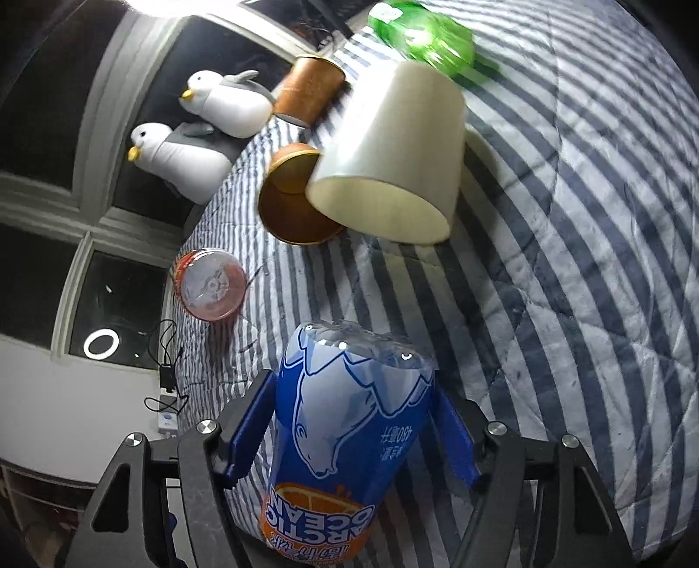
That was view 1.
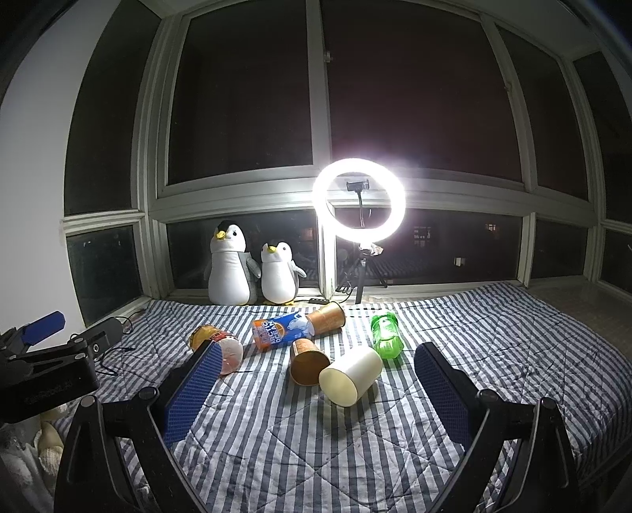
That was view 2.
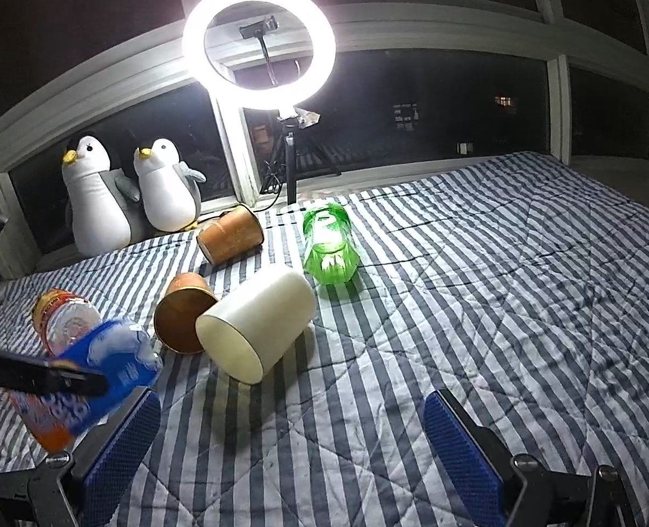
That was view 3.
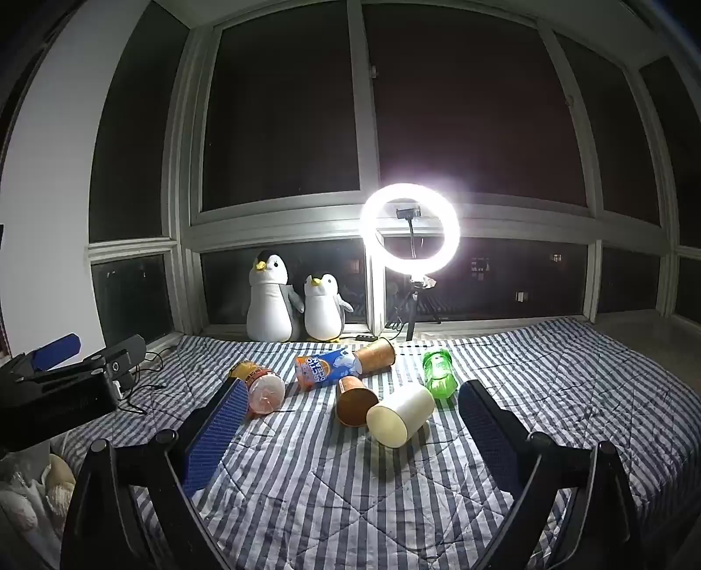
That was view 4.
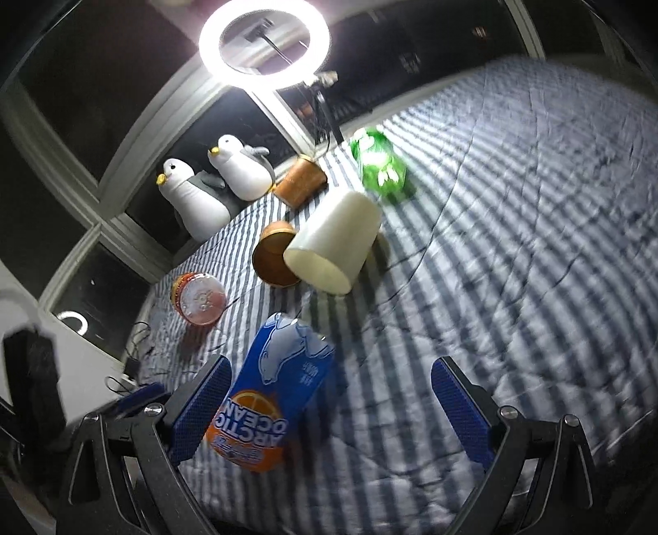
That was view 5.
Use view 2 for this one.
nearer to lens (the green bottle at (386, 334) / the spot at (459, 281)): green bottle at (386, 334)
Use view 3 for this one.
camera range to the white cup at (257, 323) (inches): 10.2
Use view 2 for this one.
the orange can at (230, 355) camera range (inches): 17.5
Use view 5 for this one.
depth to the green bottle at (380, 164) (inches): 11.6
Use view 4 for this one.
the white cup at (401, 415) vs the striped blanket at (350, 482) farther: white cup
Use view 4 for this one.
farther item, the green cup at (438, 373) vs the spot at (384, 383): spot at (384, 383)
